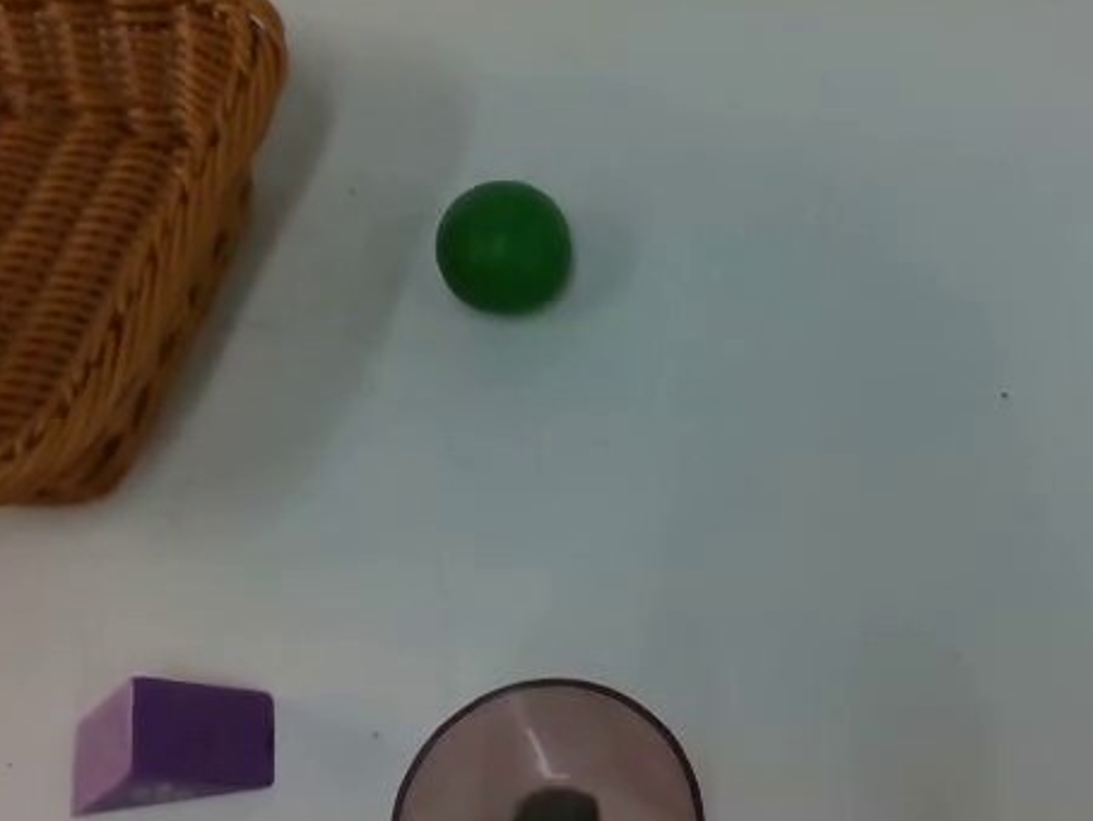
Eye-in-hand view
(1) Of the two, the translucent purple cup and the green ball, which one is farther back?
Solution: the green ball
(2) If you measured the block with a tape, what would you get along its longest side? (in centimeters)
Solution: approximately 5.7 centimeters
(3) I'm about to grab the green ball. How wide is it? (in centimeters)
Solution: approximately 4.4 centimeters
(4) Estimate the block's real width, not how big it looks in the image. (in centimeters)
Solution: approximately 3.4 centimeters
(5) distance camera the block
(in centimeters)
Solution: approximately 41.3 centimeters
